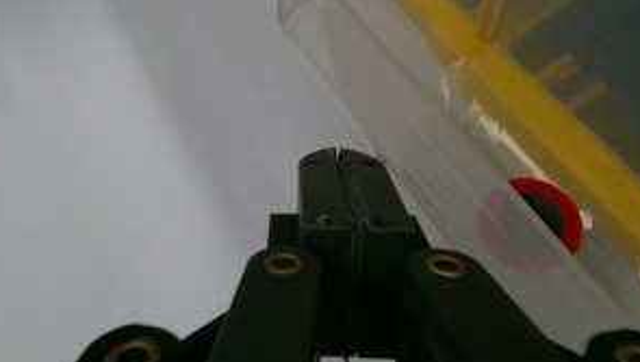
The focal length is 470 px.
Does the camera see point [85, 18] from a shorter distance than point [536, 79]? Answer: No
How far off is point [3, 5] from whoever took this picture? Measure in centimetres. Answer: 26.6
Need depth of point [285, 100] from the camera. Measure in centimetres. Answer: 21.5
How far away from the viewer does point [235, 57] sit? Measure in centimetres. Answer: 22.8
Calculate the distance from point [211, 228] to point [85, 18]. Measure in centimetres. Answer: 15.1
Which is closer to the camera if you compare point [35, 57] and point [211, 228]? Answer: point [211, 228]
